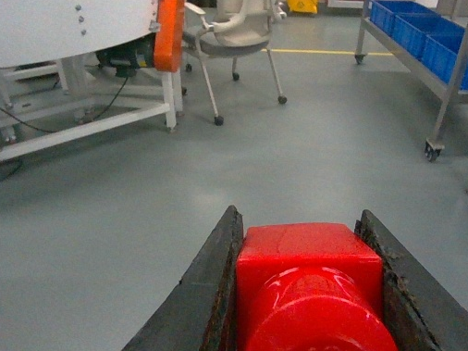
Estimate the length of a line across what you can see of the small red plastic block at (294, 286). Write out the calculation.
Actual size ≈ 3.1 cm
Endpoints: (237, 286), (382, 286)
Size in pixels = 382 - 237 = 145 px
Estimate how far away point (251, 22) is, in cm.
206.7
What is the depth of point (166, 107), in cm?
202.9
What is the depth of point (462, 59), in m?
1.669
